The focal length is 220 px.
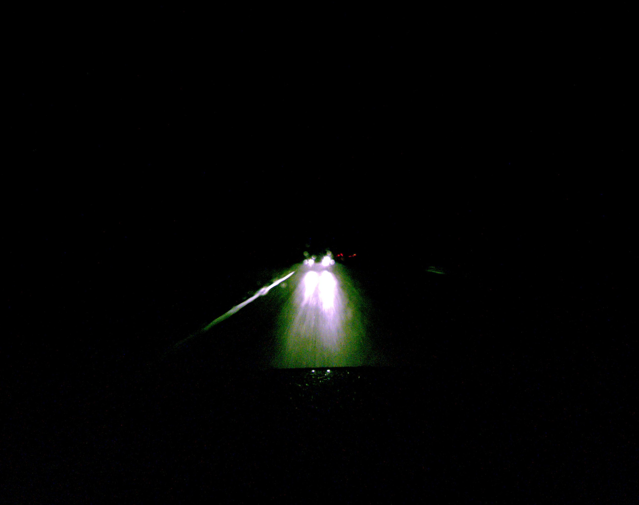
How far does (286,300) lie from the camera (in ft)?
27.2

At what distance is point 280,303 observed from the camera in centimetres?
785

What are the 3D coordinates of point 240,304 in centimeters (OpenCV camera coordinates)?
(-254, 155, 707)

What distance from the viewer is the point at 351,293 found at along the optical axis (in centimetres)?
932

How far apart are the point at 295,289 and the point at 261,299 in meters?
2.23

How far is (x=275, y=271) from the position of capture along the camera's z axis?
18.2 metres

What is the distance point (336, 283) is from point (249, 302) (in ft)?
18.5

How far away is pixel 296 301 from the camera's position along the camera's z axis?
7.95 m

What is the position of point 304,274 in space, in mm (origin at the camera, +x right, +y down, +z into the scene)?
(-1362, 1558, 18448)

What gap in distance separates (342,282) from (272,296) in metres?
4.74

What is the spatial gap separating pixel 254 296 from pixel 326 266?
16057mm

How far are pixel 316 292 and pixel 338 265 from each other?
18.3 meters

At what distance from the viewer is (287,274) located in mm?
16514

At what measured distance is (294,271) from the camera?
66.5 ft

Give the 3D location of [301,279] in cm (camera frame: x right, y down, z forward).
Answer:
(-127, 159, 1467)

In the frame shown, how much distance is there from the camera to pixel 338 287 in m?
10.8

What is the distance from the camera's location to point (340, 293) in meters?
9.29
